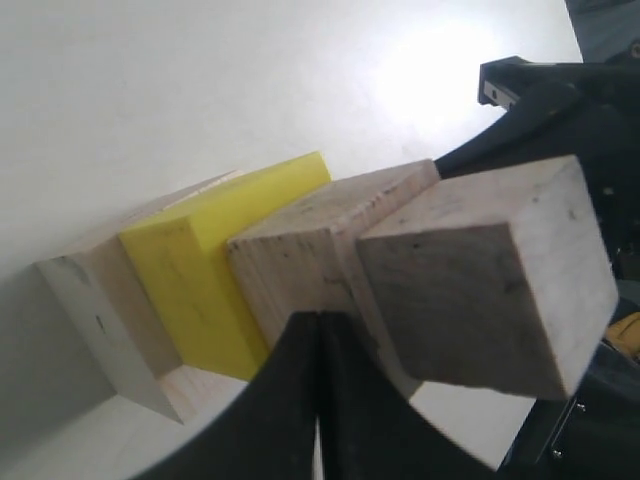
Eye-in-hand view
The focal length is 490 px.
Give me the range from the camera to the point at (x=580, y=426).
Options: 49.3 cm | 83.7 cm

49.3 cm

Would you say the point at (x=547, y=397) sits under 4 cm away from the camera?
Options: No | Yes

No

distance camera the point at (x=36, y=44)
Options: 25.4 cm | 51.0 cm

25.4 cm

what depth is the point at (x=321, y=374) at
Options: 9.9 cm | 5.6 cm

9.9 cm

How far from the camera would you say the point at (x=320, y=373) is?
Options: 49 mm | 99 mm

99 mm

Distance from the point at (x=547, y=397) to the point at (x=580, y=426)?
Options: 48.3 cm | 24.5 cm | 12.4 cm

48.3 cm

